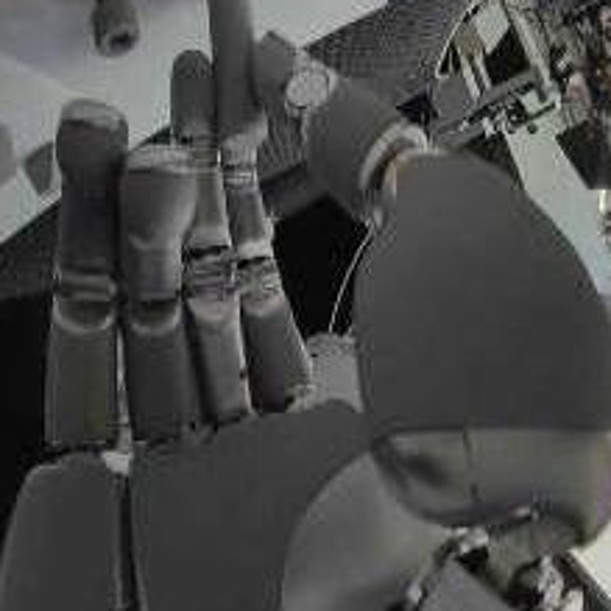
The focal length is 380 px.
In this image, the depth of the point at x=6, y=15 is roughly 7.5 cm.
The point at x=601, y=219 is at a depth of 275.2 cm.
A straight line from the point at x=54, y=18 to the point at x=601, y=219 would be 388.2 cm long.
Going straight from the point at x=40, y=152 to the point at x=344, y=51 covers 21.5 cm.
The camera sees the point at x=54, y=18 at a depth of 8.6 cm.
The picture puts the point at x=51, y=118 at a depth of 13.5 cm.
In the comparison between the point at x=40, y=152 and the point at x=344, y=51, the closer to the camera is the point at x=40, y=152.
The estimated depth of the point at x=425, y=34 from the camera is 29.6 cm.
